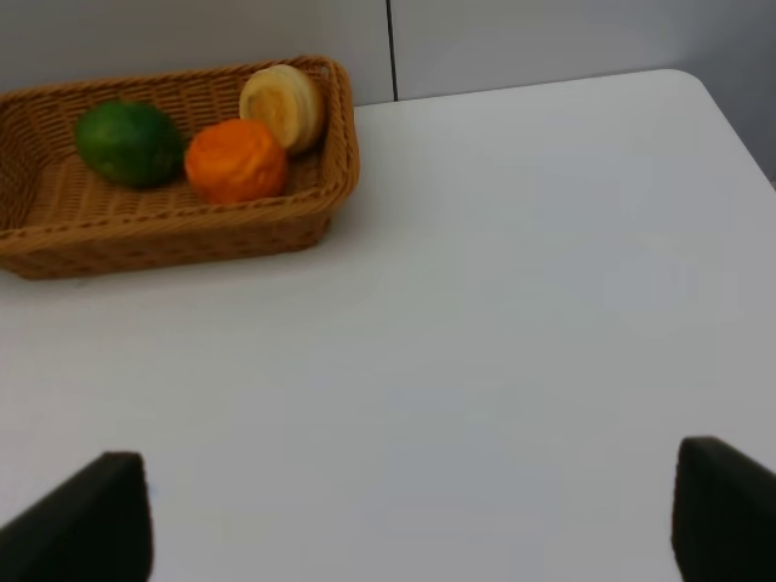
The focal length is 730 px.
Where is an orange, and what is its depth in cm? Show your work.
Position in the image: (235, 158)
Endpoints: (185, 170), (284, 152)
Size in pixels = √((284 − 185)² + (170 − 152)²) = 101 px
Physical size ≈ 7.5 cm
Depth = focal length × physical size ÷ size in pixels = 730 × 7.5 ÷ 101 = 54.2 cm
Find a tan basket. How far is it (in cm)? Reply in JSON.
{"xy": [41, 230], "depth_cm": 48.2}
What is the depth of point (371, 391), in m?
0.453
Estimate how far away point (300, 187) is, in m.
0.588
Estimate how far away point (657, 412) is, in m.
0.427
